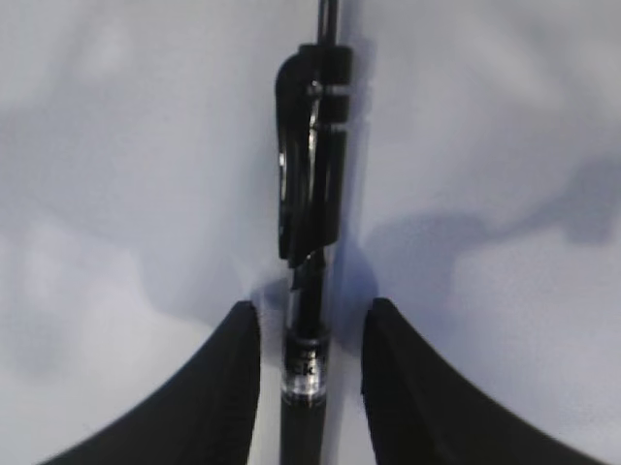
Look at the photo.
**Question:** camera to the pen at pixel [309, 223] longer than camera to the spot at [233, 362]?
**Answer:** Yep

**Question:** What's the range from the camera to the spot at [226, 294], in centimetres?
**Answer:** 12.4

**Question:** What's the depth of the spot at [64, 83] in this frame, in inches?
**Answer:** 4.4

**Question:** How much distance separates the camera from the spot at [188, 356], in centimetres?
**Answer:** 13.0

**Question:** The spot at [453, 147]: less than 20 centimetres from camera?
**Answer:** Yep

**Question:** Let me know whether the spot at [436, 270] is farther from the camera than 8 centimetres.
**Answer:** Yep

